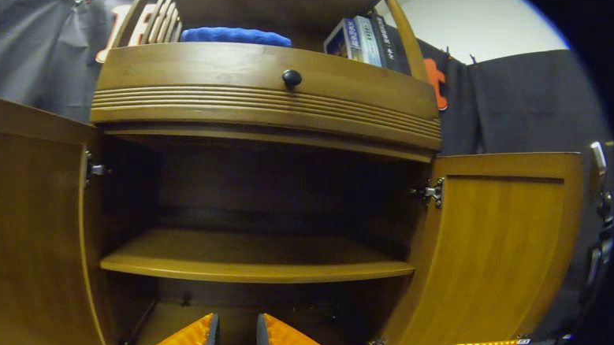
How far is the point at x=421, y=165 from where the picture was taken in centimeters?
42.2 centimeters
The point at x=49, y=138 from the point at x=347, y=71, distance in centimeters?
40.1 centimeters
From the camera's viewpoint, is the point at x=176, y=261 closer in than the point at x=428, y=202? Return a boolean.
True
Verify: the point at x=347, y=71 has smaller depth from the camera than the point at x=73, y=270. Return a boolean.
False
Is the distance from the camera to the point at x=135, y=214 smaller than the distance from the camera to the point at x=49, y=138? Return a boolean.
False
Measure how far the point at x=73, y=270 and the point at x=135, y=214 are from each other. In centimeters, please.
23.9 centimeters
